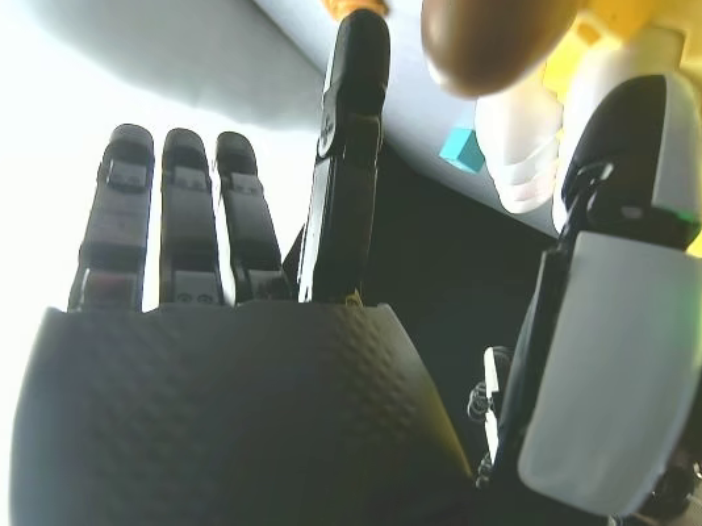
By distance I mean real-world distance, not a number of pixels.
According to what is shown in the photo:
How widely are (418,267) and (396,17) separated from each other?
0.45 metres

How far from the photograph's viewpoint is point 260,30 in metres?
0.35

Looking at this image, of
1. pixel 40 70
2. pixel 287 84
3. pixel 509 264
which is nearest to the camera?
pixel 40 70

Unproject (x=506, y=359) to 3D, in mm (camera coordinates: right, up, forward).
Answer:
(119, -74, 319)

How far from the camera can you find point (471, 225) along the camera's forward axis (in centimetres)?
66.2

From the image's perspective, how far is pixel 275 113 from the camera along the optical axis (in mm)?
399

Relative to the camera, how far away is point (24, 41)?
232 millimetres

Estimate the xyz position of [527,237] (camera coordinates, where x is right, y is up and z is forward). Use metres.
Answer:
(0.270, 0.039, 0.642)

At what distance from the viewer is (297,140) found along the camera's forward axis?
17.19 inches

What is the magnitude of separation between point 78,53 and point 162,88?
61mm

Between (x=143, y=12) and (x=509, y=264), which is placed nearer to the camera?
(x=143, y=12)

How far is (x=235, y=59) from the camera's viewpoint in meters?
0.34

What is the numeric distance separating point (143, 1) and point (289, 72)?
14.6 centimetres

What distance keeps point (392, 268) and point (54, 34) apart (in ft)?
1.68

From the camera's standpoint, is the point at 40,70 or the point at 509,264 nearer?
the point at 40,70

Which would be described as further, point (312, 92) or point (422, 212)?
point (422, 212)

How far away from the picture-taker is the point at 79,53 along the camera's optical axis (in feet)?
0.83

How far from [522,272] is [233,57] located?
498 mm

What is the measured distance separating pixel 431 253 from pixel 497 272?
0.10 meters

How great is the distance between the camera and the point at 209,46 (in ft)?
1.04

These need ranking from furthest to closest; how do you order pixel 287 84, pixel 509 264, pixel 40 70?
pixel 509 264
pixel 287 84
pixel 40 70

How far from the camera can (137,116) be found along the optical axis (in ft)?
0.99

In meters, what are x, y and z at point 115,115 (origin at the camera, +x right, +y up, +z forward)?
(-0.169, 0.106, 0.291)
